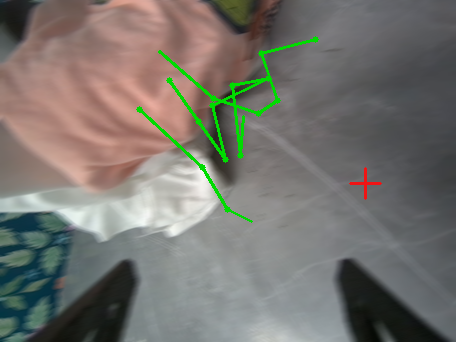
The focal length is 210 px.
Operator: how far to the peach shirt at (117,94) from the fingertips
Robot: 12.2 cm
